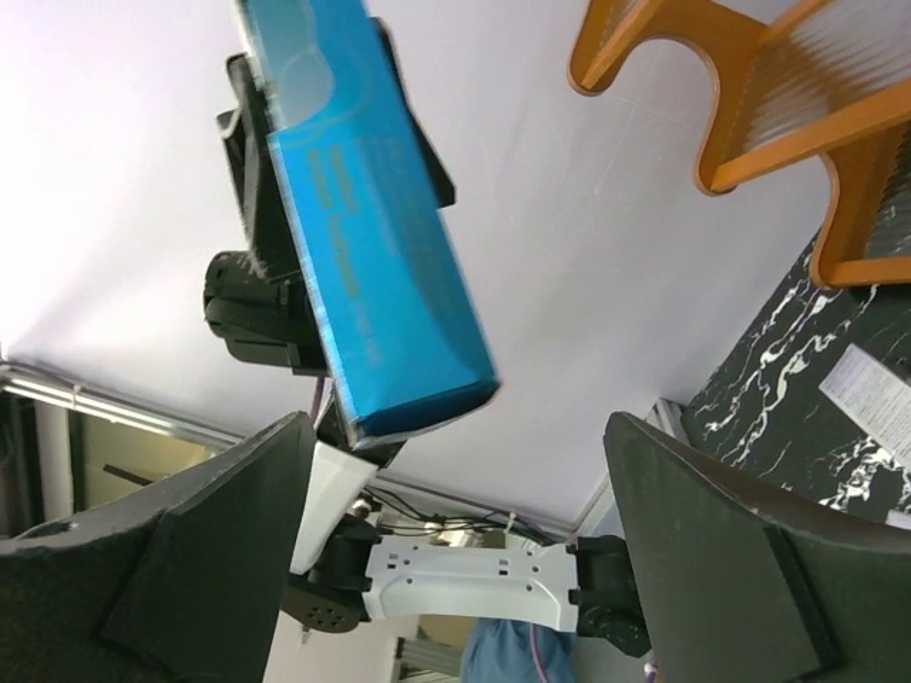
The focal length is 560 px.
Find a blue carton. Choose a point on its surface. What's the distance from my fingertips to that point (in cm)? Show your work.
Where the fingertips would meet: pixel (454, 420), depth ~ 14.9 cm
Blue carton: pixel (400, 330), depth ~ 14.0 cm
Forward = object depth - fingertip depth = 14.0 - 14.9 = -0.9 cm
Right of the fingertips ~ -1.3 cm
Down from the fingertips ~ -2.4 cm
Straight-line distance = sqrt(forward**2 + right**2 + down**2) = sqrt((-0.9)**2 + (-1.3)**2 + (-2.4)**2) = 2.9 cm
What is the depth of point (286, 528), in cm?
12.5
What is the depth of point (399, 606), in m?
0.508
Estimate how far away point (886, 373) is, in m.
0.394
